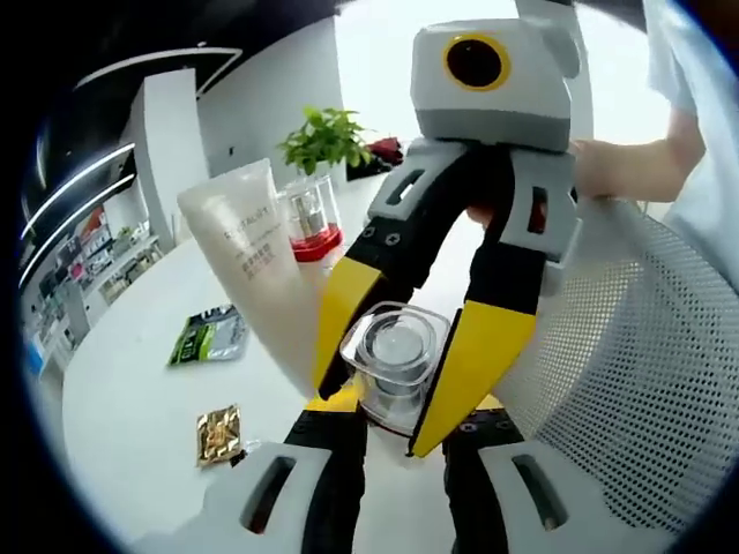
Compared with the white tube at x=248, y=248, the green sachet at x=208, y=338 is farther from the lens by 15.9 centimeters.
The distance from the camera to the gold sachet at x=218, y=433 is 15.3 centimeters.
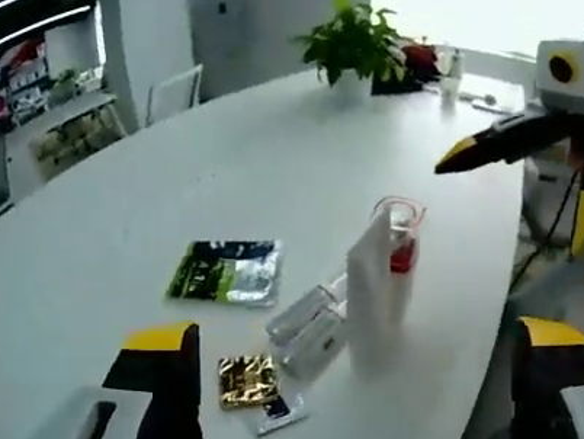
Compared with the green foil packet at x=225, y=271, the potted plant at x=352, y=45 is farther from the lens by 41.1 centimeters.
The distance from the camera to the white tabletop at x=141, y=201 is 60.4 centimeters.
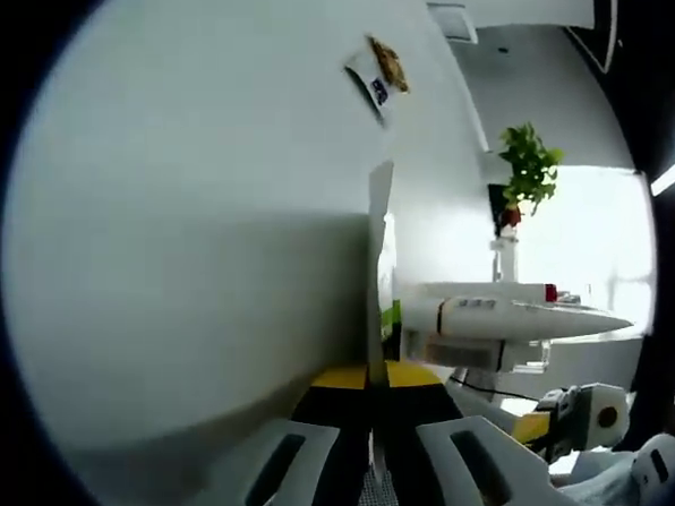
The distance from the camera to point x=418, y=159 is 22.2 centimeters.
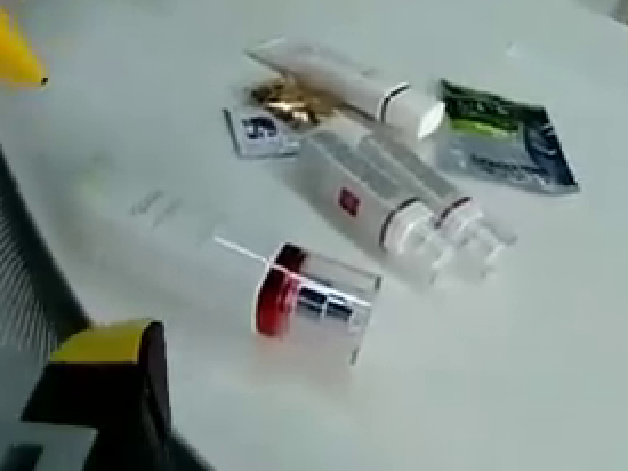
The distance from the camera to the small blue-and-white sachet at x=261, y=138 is 33.8 centimeters.
